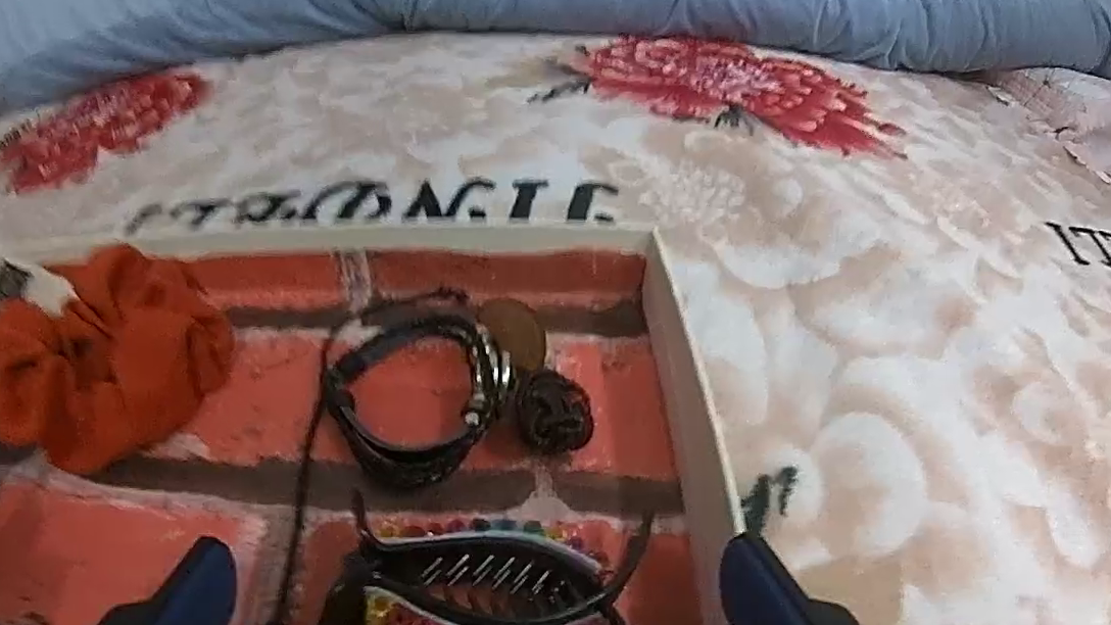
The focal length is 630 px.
To make space for a caption beside the black scrunchie at pixel (554, 409), away from the rust-orange fabric scrunchie at pixel (90, 385), should the image be padded on the left or right edge?
Answer: right
Should someone behind the camera, looking the same way, grab the rust-orange fabric scrunchie at pixel (90, 385) with their right or left hand if they want to reach across their body?
Answer: right
